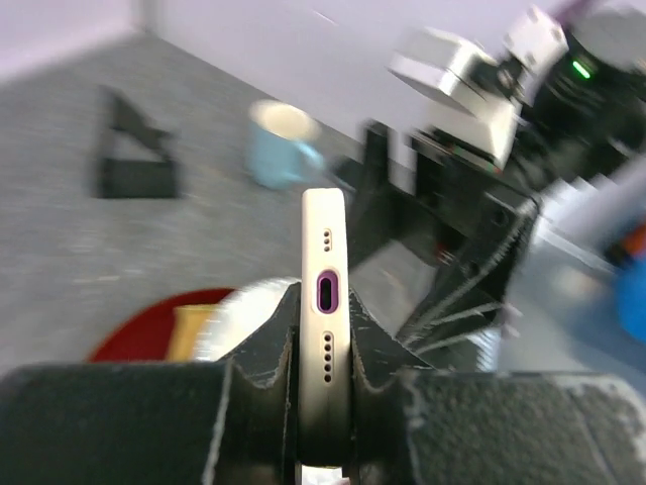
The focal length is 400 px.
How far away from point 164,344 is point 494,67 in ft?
1.299

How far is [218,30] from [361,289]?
0.607 metres

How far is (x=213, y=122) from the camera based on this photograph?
2.250 feet

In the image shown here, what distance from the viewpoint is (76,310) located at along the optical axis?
420 millimetres

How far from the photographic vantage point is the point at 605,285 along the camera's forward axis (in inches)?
29.62

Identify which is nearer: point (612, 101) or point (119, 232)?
point (612, 101)

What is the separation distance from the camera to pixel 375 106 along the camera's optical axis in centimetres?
77.3

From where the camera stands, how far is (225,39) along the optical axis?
0.797 meters

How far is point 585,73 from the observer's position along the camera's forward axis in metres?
0.206

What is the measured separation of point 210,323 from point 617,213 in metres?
0.761

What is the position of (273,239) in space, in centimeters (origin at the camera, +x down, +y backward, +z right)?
(-0.6, -56.6, -7.9)

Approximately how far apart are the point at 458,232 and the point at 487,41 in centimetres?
52.0

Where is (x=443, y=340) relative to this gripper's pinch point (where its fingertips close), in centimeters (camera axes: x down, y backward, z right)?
(4.2, -9.9, 7.4)

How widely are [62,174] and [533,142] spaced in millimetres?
557

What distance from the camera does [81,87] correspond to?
0.636 metres

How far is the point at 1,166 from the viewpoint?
49.9 centimetres

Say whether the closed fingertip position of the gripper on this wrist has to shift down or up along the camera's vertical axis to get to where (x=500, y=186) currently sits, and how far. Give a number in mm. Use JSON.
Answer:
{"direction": "up", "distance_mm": 48}

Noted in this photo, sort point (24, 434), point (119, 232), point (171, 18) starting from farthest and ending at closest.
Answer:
1. point (171, 18)
2. point (119, 232)
3. point (24, 434)

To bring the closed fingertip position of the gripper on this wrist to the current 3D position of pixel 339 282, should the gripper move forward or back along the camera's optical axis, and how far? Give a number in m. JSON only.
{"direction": "back", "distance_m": 0.052}

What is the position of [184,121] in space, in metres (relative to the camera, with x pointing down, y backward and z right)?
(-0.206, -0.663, -0.244)

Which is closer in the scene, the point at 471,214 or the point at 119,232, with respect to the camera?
the point at 471,214

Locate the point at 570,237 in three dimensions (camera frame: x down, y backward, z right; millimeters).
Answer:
(-12, -803, 496)

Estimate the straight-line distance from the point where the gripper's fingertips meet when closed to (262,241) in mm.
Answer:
418

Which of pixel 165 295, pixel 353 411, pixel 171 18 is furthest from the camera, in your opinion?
pixel 171 18

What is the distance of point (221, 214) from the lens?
0.564 meters

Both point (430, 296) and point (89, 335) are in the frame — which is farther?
point (89, 335)
